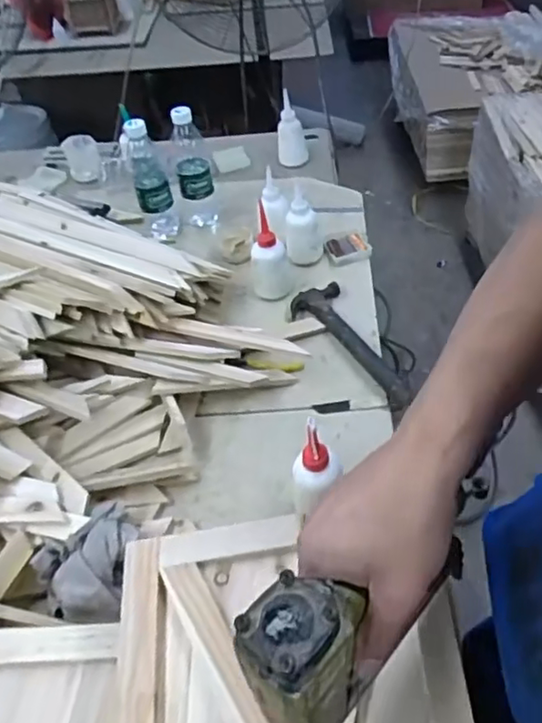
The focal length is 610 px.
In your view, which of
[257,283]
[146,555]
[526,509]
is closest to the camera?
[526,509]

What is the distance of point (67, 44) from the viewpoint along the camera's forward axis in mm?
1991

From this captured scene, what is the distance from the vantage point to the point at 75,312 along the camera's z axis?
84.6cm

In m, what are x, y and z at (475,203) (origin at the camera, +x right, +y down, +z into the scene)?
(0.642, -0.493, 1.812)

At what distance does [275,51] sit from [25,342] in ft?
4.158

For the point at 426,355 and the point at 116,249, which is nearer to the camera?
the point at 116,249

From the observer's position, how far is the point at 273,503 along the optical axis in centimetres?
77.1

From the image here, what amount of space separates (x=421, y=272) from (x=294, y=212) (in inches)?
43.68

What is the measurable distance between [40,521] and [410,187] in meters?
1.888

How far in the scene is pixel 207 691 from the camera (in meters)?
0.481

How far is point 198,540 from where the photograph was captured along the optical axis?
55.3cm

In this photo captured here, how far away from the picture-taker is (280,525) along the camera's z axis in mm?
549

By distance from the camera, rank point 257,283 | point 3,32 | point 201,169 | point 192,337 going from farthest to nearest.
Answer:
point 3,32
point 201,169
point 257,283
point 192,337

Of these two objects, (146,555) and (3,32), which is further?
(3,32)

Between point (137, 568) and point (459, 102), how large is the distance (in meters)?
1.941

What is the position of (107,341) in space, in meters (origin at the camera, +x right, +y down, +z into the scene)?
(-0.221, -0.032, 0.871)

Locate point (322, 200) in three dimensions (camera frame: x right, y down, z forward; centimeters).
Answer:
(10.2, -31.8, 117.3)

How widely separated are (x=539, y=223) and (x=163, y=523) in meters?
0.550

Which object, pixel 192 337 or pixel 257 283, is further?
pixel 257 283

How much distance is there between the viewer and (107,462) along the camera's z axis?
0.816 m

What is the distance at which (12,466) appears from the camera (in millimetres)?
748

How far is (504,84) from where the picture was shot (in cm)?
195.5

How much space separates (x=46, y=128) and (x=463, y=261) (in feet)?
5.345
